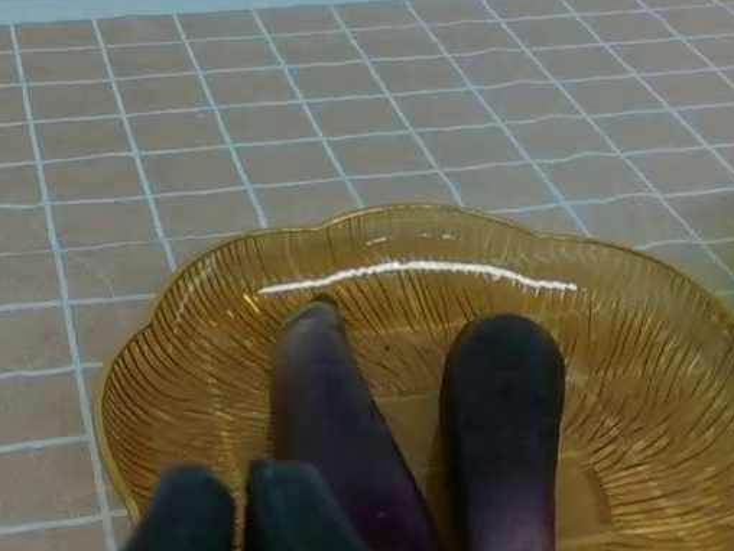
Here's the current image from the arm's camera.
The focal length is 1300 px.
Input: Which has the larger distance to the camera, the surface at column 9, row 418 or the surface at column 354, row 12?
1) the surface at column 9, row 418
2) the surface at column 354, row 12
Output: 2
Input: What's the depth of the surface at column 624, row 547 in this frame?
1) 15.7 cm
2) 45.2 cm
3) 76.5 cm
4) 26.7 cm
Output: 2
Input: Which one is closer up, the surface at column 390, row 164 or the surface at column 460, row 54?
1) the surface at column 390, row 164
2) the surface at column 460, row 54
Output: 1
